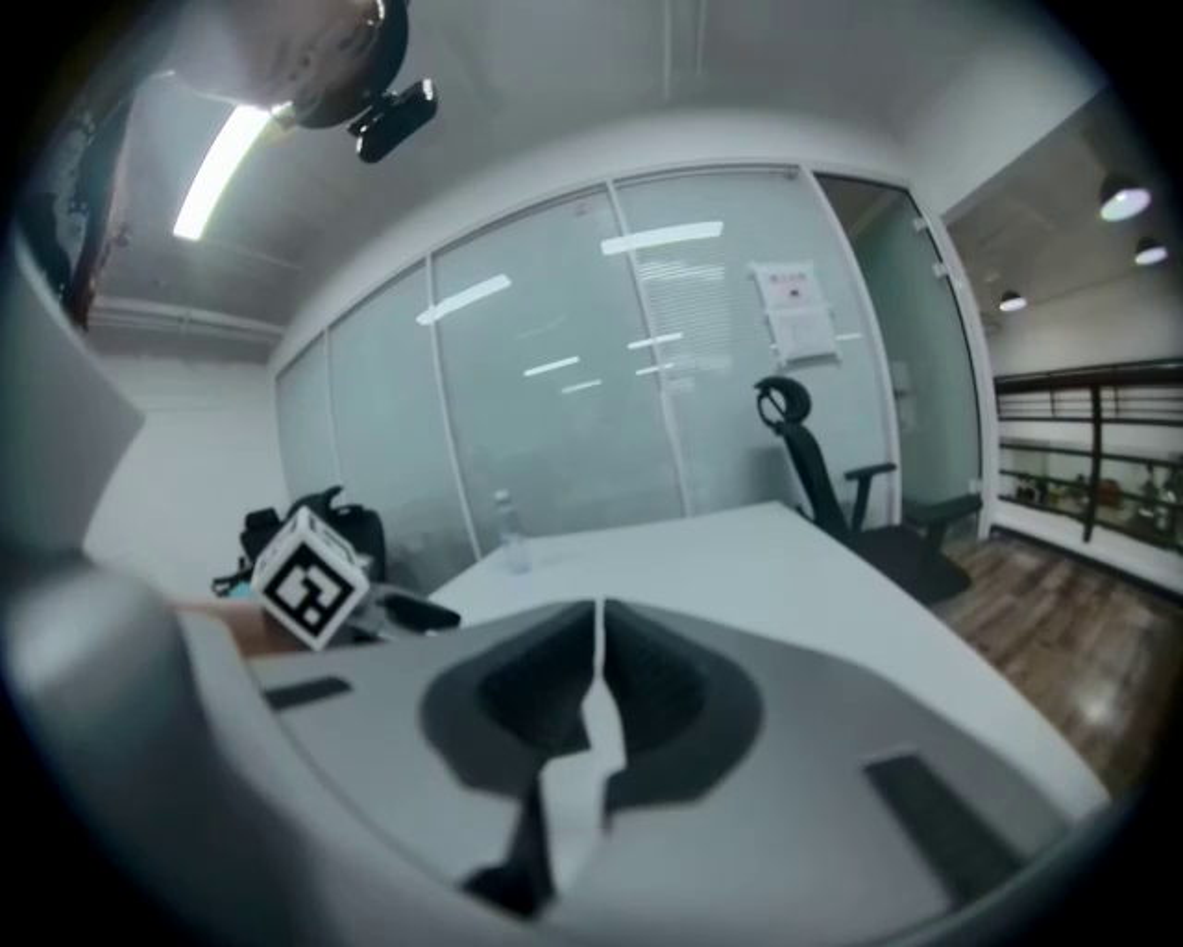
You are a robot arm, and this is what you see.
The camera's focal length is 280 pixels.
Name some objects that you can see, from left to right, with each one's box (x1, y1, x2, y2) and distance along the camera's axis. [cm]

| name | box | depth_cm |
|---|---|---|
| clear plastic bottle | [494, 490, 531, 573] | 71.5 |
| white paper sign | [750, 261, 826, 311] | 97.0 |
| white paper sign | [767, 305, 837, 363] | 98.9 |

